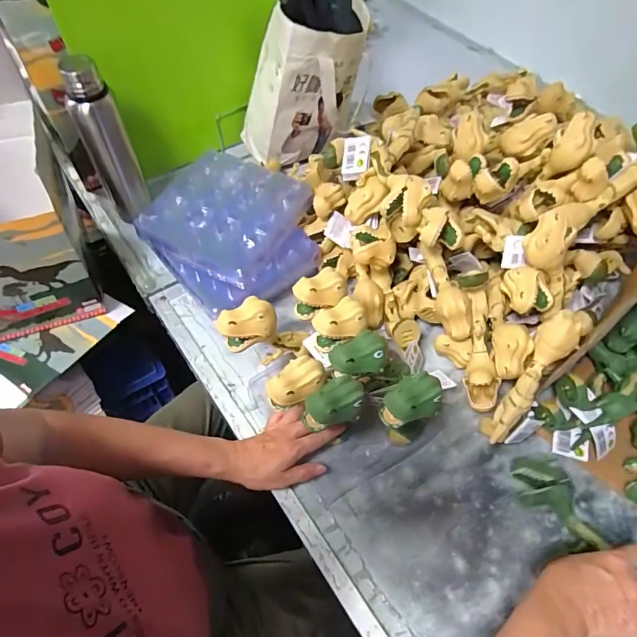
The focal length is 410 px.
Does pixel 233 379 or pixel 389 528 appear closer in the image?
pixel 389 528

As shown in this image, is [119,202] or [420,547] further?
[119,202]

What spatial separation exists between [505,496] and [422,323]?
0.295 metres

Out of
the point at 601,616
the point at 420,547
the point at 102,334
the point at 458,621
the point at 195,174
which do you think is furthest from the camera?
the point at 195,174

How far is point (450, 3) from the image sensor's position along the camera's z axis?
1290 millimetres

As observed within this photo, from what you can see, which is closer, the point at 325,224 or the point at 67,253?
the point at 67,253

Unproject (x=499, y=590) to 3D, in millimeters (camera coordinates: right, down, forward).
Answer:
(218, 332, 473)

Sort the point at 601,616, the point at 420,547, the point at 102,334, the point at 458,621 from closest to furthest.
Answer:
the point at 601,616 < the point at 458,621 < the point at 420,547 < the point at 102,334

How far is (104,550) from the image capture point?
10.99 inches

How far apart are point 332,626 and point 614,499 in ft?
1.387

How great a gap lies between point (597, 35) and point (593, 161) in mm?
757

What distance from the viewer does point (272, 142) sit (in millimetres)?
873

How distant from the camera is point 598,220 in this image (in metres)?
0.686

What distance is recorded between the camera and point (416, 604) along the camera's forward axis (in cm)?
46.0

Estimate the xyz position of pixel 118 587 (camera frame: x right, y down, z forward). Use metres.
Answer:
(-0.143, 0.193, 0.268)

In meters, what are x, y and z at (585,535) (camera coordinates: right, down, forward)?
(0.332, 0.274, 0.502)

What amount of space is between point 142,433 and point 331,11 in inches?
32.16

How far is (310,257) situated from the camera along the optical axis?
0.729m

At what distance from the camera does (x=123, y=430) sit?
455mm

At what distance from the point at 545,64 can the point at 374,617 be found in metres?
1.402

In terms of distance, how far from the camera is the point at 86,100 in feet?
2.111

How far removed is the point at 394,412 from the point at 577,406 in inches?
12.21

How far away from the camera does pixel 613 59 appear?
1.154m
